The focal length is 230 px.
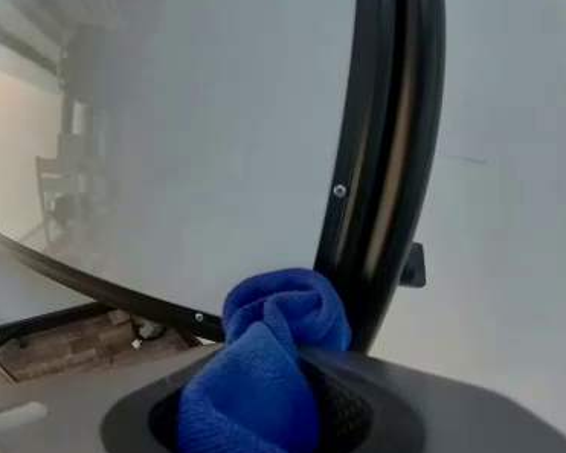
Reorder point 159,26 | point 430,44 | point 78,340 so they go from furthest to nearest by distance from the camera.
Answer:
point 78,340
point 159,26
point 430,44

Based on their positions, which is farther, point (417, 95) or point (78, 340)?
point (78, 340)

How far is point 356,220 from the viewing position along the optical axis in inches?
4.36

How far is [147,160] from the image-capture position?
131mm

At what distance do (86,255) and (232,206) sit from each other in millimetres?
147

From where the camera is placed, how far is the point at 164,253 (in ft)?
0.459

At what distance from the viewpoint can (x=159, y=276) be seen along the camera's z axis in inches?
5.67

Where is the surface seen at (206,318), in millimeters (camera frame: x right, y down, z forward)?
(-51, 62, 144)

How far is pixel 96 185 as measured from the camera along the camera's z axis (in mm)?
143

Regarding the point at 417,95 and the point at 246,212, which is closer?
the point at 417,95

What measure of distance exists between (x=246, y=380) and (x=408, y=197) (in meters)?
0.098

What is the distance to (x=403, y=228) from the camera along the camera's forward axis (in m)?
0.099

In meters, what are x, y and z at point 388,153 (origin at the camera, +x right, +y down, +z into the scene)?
(0.049, -0.033, 0.099)

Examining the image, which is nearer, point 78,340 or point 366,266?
point 366,266

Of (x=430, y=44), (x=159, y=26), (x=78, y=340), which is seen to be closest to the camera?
(x=430, y=44)

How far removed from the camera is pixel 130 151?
0.133 metres

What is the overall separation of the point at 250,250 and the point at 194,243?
0.037 meters

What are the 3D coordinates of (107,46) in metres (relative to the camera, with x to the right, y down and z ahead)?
(-0.135, -0.143, 0.123)

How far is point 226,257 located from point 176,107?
97 millimetres

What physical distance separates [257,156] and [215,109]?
38 millimetres

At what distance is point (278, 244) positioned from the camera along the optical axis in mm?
123

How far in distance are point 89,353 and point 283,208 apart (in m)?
1.350

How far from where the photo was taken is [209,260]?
13.3 cm
